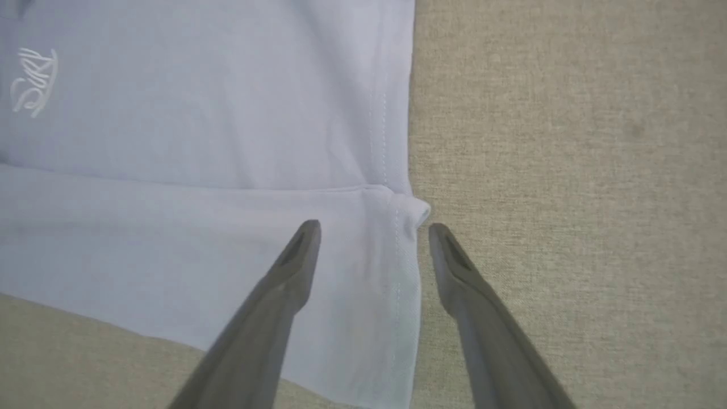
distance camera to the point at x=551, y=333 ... 13 centimeters.
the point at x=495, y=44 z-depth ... 15 centimeters.
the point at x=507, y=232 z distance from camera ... 14 centimeters.
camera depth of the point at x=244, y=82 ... 18 centimeters.
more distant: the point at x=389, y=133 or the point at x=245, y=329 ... The point at x=389, y=133.
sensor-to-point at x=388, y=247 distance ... 14 centimeters.
